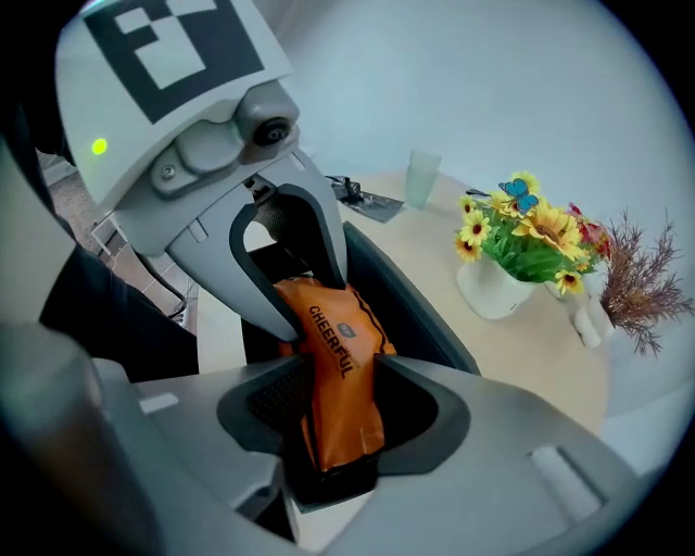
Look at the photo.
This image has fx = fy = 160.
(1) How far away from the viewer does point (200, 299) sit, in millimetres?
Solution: Approx. 218 mm
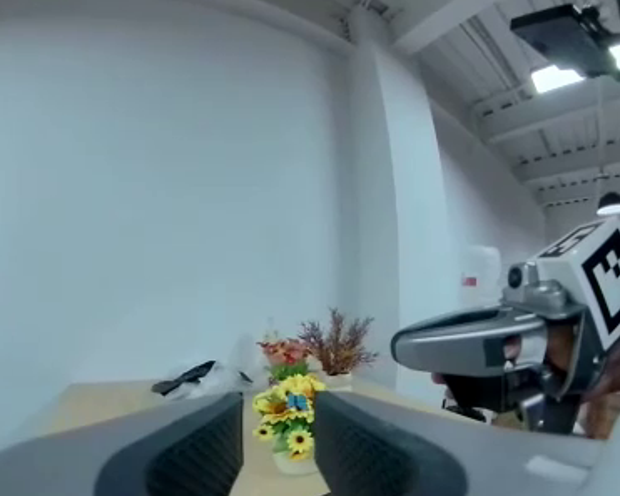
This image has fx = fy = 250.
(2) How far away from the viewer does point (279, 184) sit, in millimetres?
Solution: Approx. 1146 mm
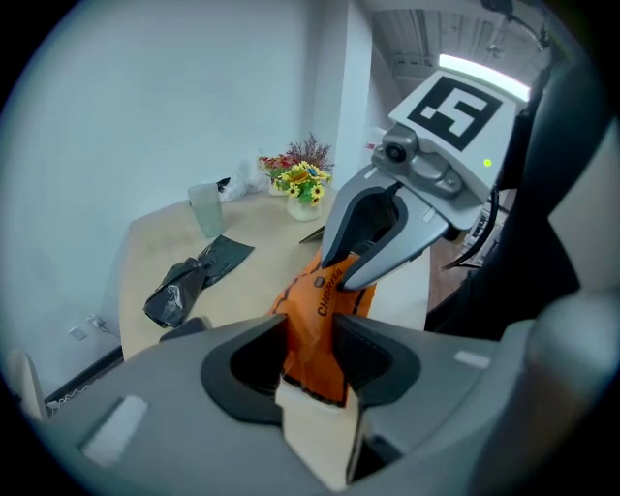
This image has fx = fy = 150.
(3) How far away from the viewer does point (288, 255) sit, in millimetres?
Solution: Approx. 337 mm
